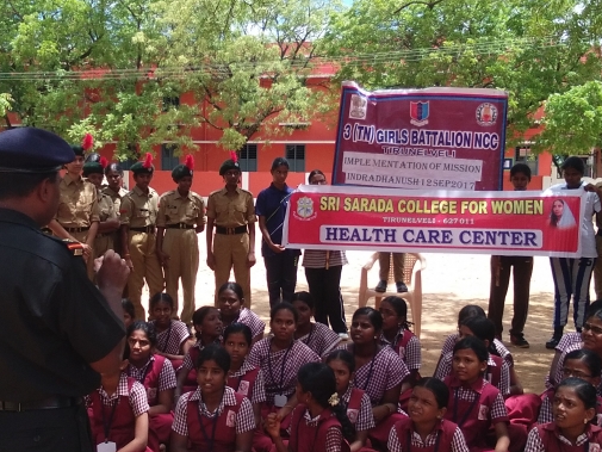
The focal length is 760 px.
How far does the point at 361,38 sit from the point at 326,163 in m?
8.34

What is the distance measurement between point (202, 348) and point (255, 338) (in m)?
0.97

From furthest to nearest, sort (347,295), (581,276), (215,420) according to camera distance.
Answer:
(347,295) > (581,276) > (215,420)

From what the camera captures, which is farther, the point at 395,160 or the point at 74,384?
the point at 395,160

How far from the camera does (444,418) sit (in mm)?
4178

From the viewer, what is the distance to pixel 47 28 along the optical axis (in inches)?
1127

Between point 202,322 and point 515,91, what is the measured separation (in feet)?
59.9

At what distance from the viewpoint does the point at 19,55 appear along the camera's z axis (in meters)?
28.4

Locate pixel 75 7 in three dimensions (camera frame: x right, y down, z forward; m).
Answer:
(-8.53, -8.26, 28.57)

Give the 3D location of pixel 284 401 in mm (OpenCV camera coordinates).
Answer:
(-110, 1125, 4895)

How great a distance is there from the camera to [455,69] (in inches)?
885

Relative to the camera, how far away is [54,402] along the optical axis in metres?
2.06

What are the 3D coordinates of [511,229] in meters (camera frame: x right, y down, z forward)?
(1.58, 0.03, 5.88)

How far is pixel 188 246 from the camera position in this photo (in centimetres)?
769

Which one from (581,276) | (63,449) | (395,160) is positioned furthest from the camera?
(581,276)

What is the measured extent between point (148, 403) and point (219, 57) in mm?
23493

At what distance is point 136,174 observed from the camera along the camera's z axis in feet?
23.9

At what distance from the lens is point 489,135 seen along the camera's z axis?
596 centimetres

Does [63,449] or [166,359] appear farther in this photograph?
[166,359]

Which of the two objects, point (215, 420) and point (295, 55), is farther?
point (295, 55)

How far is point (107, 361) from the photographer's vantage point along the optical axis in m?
2.00

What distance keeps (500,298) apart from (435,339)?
0.73 metres

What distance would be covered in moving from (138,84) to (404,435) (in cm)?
2739
